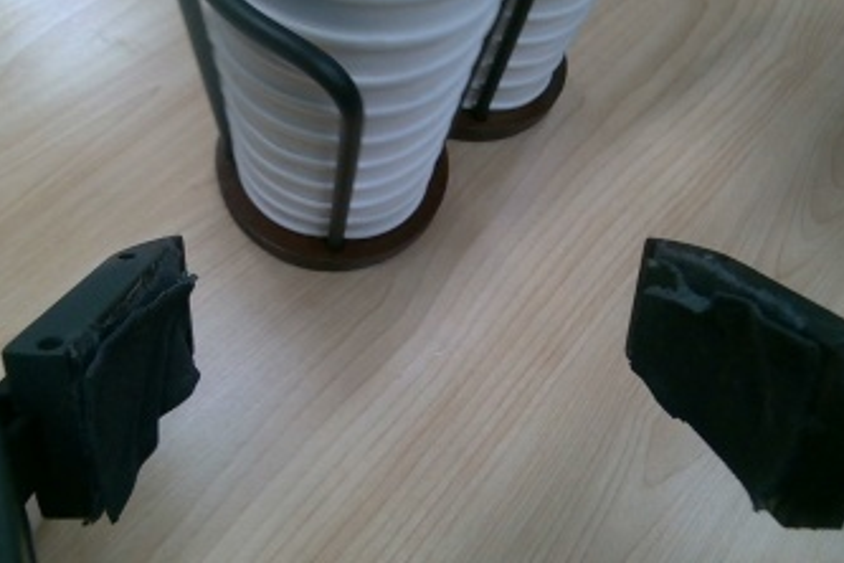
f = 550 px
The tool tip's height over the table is 11.7 cm.
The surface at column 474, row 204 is 0.0 cm above the table.
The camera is 22.0 cm above the table.
